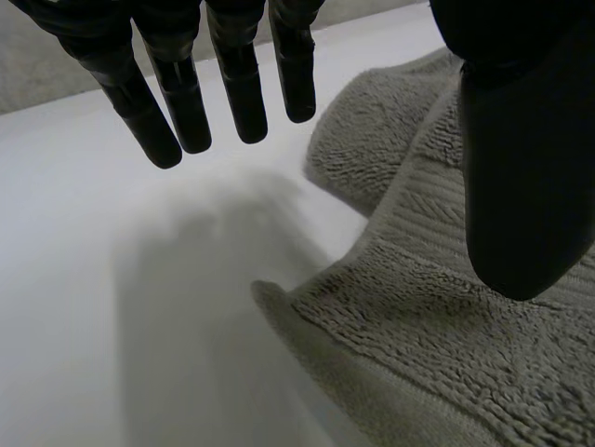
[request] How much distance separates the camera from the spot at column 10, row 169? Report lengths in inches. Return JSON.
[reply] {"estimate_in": 13.7}
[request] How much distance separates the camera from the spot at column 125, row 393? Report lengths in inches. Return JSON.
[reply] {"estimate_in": 6.4}
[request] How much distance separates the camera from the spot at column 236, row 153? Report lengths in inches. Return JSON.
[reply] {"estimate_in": 12.6}
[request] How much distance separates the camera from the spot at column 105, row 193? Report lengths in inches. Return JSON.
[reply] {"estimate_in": 11.7}
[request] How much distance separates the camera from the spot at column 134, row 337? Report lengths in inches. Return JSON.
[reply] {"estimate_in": 7.3}
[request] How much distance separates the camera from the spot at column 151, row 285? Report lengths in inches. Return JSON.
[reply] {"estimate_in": 8.3}
